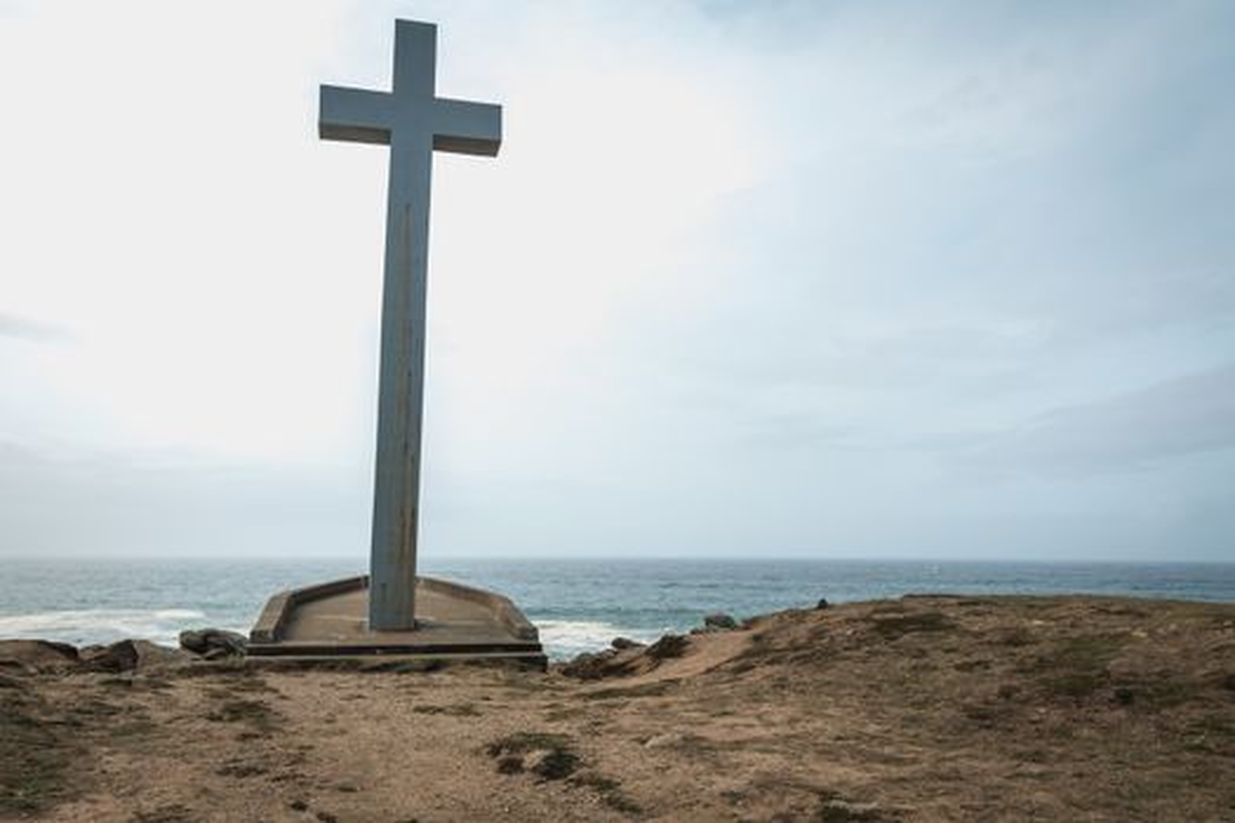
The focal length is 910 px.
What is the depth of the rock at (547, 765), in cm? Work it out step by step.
Edges: (522, 766), (579, 761)
Real size ≈ 38.2 cm
Size in pixels = √((579 − 522)² + (766 − 761)²) = 57 px
Distance = focal length × real size / size in pixels = 910 × 38.2 / 57 = 609.9 cm
